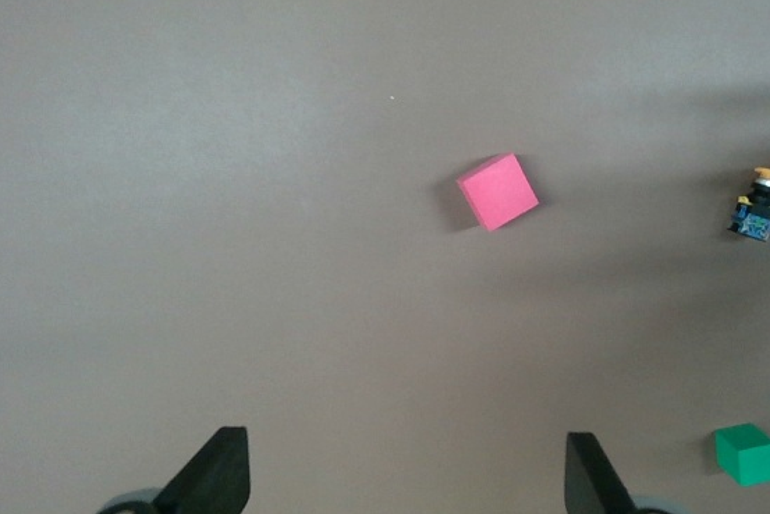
For the TCP to aim directly at the red cube seen at x=495, y=192, the required in-plane correction is 64 mm to the right and 94 mm up.
Projected onto the approach axis, the distance from the fingertips to the red cube seen at x=495, y=192 comes to 395 mm.
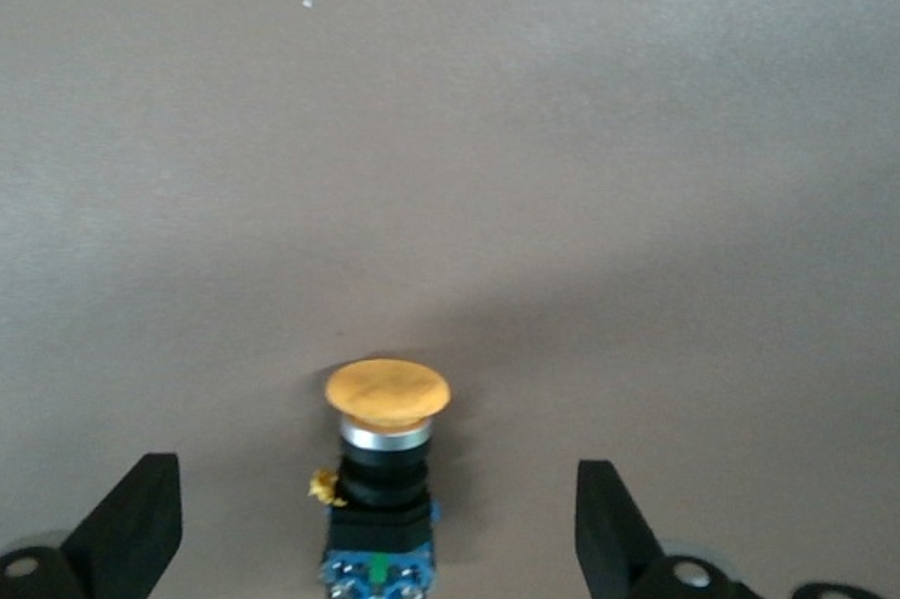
Projected onto the approach axis, the distance from the fingertips to the button seen at x=382, y=490 comes to 43 mm.
